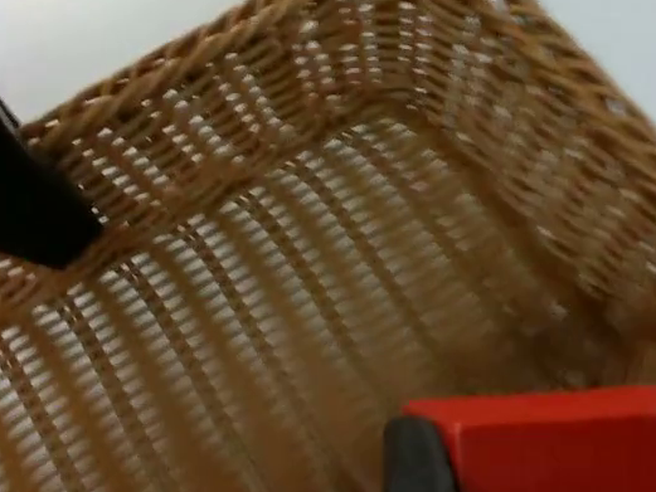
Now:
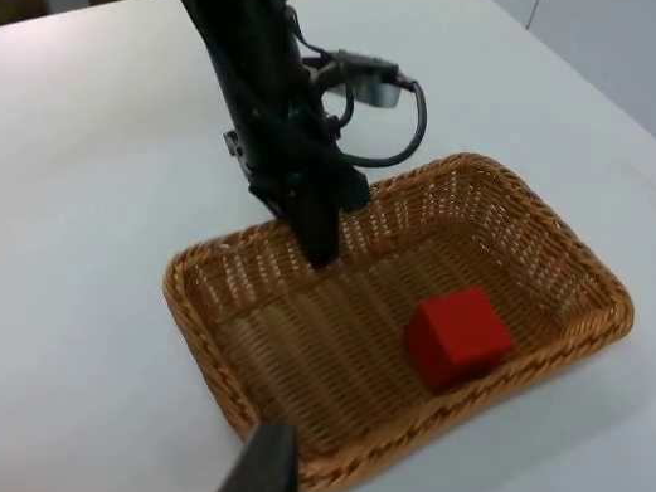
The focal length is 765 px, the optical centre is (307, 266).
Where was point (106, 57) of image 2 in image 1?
[83, 18]
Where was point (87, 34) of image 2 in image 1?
out of view
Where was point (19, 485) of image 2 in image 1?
out of view
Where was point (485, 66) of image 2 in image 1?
out of view
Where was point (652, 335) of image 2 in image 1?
out of view
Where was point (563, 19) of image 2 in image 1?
out of view
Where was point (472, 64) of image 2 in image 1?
out of view
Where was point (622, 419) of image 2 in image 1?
out of view
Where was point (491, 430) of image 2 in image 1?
out of view
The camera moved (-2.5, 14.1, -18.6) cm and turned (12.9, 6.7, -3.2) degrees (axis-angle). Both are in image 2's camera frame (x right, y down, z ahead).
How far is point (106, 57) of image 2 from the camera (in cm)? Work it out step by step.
Match in image 1: (83, 18)
Lens distortion: small
Corrected for the turn = (83, 18) rotated by (-12.9, -6.7, 3.2) degrees = (5, 178)
Disparity in y = 178 - 57 = 121 px
Pixels from centre = 178 - 266 = -88 px
Depth = (focal length × move down - pixels from centre × move ahead) / disparity = (765 × 14.1 - (-88) × (-18.6)) / 121 = (10786.5 - 1636.8) / 121 = 9149.7 / 121 = 75.6 cm
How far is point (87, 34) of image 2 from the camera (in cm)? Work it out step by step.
Match in image 1: out of view, so can't triangulate
Depth by eye ≈ 76.6 cm
